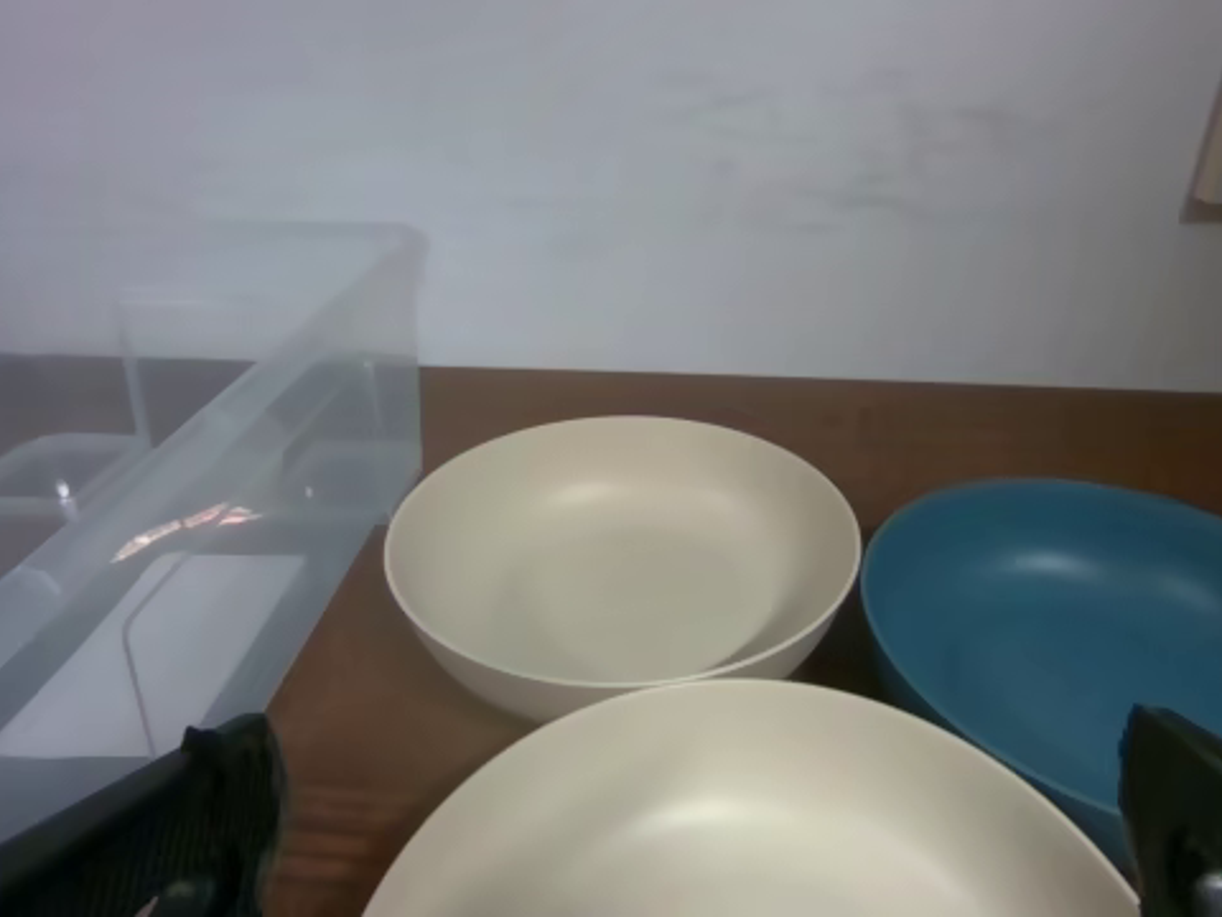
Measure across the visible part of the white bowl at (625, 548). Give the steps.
Physical size ≈ 19.8 cm
Edges: (399, 598), (855, 517)
Size in pixels = √((855 - 399)² + (598 - 517)²) = 463 px
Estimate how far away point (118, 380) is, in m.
0.55
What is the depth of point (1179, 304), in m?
0.59
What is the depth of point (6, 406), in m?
0.55
